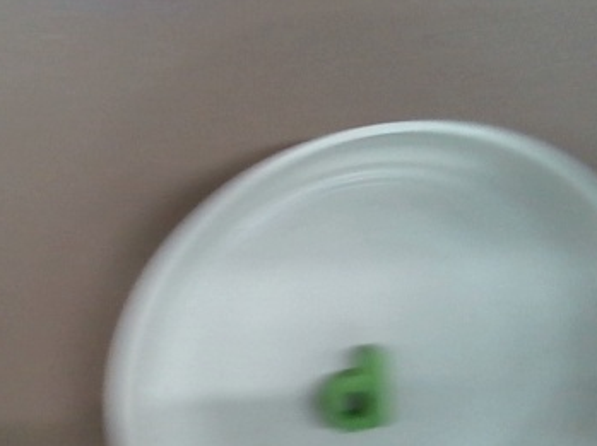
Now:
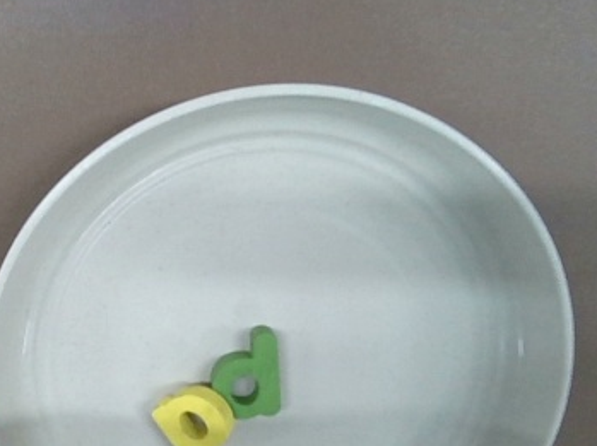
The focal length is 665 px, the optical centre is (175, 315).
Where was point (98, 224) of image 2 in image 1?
[212, 262]
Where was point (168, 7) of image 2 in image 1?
[264, 60]
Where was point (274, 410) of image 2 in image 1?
[382, 422]
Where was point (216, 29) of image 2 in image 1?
[309, 76]
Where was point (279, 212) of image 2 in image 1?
[377, 237]
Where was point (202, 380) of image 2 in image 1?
[312, 397]
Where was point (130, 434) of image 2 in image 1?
out of view
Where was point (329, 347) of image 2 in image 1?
[429, 358]
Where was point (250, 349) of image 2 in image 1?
[355, 365]
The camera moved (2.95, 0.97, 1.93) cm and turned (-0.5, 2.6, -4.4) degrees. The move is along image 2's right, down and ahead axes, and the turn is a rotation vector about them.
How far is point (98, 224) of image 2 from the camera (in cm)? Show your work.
Same point in image 1: (212, 262)
Lens distortion: small
Without the rotation = (212, 262) rotated by (0.5, -2.6, 4.4) degrees = (186, 258)
Parallax in x = 186 - 98 = 88 px
Pixels from centre = 186 - 175 = 11 px
Depth = (focal length * move right - pixels from centre * move ahead) / parallax = (665 * 2.95 - 11 * 1.93) / 88 = (1961.75 - 21.23) / 88 = 1940.52 / 88 = 22.1 cm
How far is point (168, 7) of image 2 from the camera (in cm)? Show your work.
Same point in image 1: (264, 60)
Lens distortion: small
Without the rotation = (264, 60) rotated by (0.5, -2.6, 4.4) degrees = (253, 61)
Parallax in x = 253 - 168 = 85 px
Pixels from centre = 253 - 175 = 78 px
Depth = (focal length * move right - pixels from centre * move ahead) / parallax = (665 * 2.95 - 78 * 1.93) / 85 = (1961.75 - 150.54) / 85 = 1811.21 / 85 = 21.3 cm
